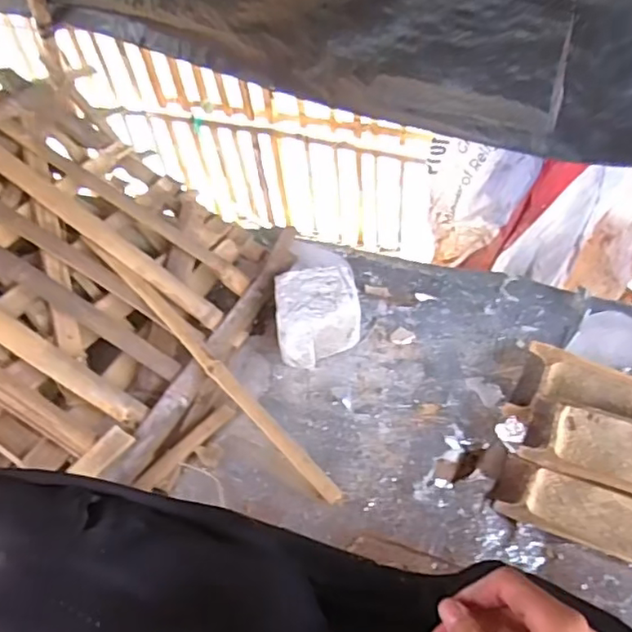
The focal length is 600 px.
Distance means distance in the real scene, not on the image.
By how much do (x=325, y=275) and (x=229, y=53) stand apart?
911 millimetres

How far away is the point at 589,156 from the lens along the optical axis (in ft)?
3.84

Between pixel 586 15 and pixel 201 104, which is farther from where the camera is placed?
pixel 201 104

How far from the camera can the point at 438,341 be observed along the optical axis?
0.85 meters

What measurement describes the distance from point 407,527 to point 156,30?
1463 millimetres

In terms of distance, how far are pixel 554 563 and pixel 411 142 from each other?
1.20 m

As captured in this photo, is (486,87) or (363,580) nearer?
(363,580)

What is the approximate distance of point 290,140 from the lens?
1.76 metres

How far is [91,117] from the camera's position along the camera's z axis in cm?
102.6

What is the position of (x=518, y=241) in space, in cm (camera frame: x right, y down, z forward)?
(46.3, -17.1, 136.8)

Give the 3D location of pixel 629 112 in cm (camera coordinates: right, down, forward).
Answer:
(55.9, -36.3, 106.4)

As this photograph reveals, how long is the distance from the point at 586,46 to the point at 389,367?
0.65 metres

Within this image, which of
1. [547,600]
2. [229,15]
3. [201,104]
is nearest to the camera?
[547,600]

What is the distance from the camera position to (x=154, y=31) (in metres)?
1.60

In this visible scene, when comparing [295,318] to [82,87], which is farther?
[82,87]

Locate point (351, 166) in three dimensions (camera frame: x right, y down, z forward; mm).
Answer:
(104, -440, 1755)

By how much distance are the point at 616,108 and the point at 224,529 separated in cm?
98.5

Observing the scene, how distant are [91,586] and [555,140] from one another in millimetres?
1114

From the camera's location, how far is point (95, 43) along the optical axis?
1.87 meters

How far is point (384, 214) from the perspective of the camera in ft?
6.03

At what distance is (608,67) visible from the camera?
100.3 centimetres

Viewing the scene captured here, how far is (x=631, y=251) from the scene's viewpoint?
1.31m

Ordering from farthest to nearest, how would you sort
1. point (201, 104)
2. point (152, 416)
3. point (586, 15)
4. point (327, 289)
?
1. point (201, 104)
2. point (586, 15)
3. point (327, 289)
4. point (152, 416)
